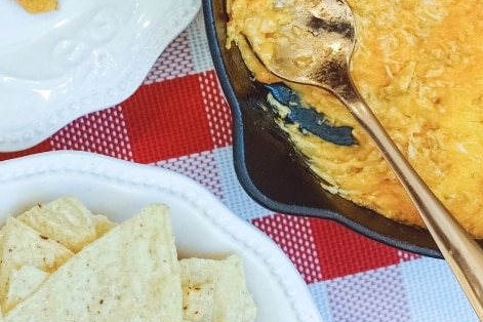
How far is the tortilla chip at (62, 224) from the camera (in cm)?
71.1
